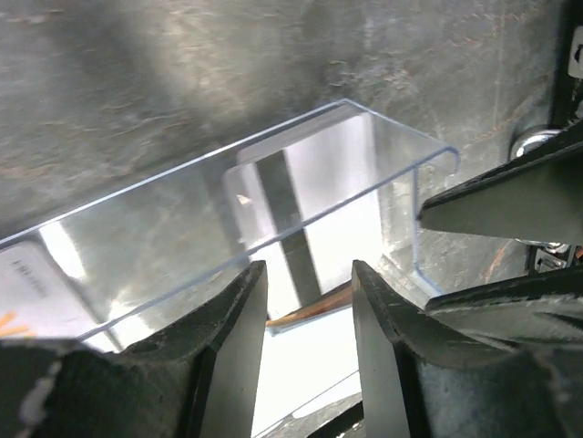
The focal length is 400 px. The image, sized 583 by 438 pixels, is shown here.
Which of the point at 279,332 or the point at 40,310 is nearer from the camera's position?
the point at 40,310

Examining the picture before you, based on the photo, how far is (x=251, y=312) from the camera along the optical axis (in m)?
0.11

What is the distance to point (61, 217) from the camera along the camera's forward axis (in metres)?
0.14

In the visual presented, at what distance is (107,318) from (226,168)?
0.272ft

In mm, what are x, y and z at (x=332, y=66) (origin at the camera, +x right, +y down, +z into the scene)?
(17, -63, 162)

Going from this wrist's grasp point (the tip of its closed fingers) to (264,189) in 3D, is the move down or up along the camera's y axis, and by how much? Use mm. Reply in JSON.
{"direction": "up", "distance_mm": 32}

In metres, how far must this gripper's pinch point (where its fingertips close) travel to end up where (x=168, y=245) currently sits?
0.06

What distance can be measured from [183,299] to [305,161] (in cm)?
8.6

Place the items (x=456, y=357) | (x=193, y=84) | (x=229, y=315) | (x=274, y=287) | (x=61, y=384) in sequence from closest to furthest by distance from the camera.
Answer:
(x=61, y=384) < (x=456, y=357) < (x=229, y=315) < (x=193, y=84) < (x=274, y=287)

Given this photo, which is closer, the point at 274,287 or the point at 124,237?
the point at 124,237

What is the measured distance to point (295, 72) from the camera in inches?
6.14

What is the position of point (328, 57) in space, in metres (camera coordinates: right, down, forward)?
(0.015, -0.065, 0.159)

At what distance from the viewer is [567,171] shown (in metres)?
0.14

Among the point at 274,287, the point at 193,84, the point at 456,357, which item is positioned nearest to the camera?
the point at 456,357

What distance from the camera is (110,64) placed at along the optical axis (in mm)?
127

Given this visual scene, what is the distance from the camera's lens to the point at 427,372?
0.05 meters

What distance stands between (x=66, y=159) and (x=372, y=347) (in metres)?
0.11

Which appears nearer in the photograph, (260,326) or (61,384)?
(61,384)

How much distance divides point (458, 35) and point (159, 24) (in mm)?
137

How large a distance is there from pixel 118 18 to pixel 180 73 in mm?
24

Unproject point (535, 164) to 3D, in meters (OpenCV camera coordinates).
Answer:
(0.088, -0.020, 0.137)

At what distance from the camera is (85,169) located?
139 mm

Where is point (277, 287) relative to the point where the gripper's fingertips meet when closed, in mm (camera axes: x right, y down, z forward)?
(-14, 17, 60)

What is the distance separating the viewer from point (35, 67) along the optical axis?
0.12 metres

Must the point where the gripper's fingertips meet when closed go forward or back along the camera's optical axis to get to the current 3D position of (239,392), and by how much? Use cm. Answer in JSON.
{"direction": "back", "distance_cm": 5.6}

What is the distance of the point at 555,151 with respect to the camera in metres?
0.13

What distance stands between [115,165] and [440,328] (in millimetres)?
119
